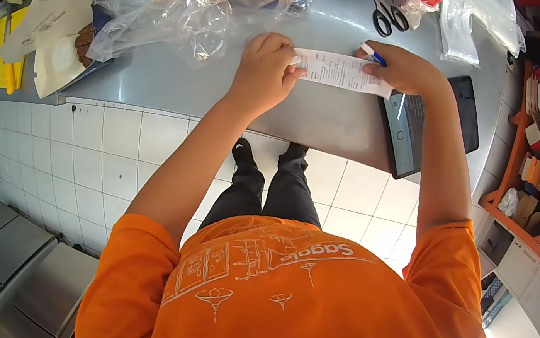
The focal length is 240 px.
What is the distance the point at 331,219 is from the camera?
1.39 m

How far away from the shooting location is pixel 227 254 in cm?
22.1

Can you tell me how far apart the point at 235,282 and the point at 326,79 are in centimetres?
31.6

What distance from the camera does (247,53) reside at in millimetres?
321

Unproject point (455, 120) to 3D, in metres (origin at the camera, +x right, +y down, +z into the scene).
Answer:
(0.254, -0.072, 0.246)

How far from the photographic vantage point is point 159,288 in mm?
186

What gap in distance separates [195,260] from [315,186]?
120.0 centimetres

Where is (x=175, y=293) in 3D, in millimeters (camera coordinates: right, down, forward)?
(-82, 106, 172)

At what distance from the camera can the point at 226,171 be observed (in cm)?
121.1

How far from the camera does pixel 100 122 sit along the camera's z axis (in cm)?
122.3

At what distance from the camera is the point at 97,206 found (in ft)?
4.62

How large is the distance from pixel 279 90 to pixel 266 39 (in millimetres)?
81

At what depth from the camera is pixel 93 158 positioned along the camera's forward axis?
130.7 centimetres

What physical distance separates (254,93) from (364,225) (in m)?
1.34

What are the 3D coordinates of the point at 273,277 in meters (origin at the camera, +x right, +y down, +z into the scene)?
(0.004, 0.101, 0.204)

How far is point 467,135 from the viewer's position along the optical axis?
0.36 meters

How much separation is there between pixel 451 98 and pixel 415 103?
12.9cm
